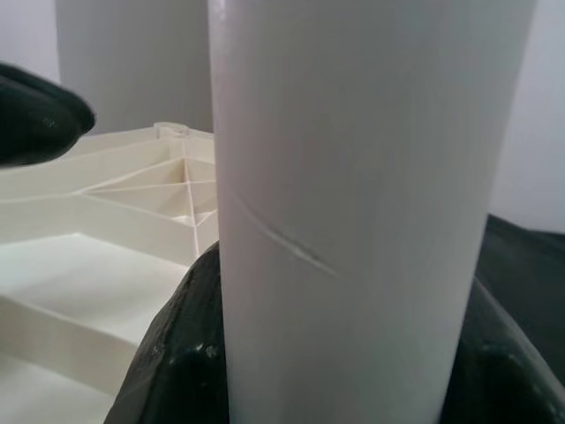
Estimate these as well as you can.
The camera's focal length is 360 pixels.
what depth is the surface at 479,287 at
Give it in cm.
about 6.7 cm
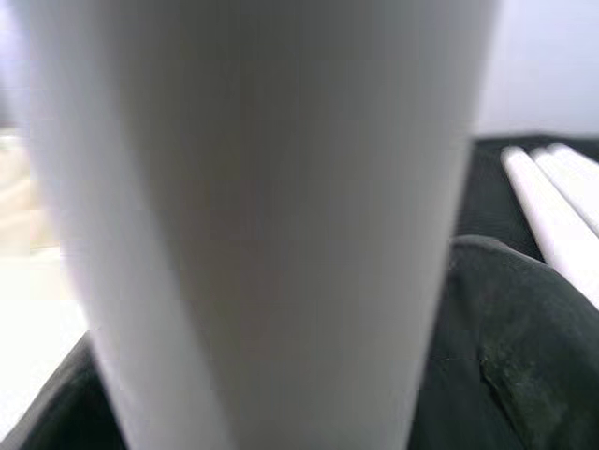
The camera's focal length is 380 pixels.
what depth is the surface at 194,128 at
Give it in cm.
about 8.9 cm
